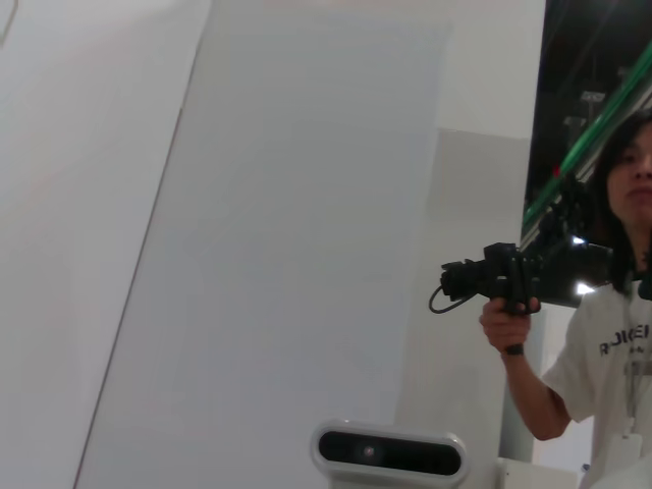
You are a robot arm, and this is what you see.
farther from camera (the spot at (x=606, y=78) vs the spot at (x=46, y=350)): the spot at (x=606, y=78)
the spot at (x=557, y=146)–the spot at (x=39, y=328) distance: 604 cm
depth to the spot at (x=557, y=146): 603 cm
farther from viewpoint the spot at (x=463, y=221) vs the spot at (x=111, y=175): the spot at (x=463, y=221)
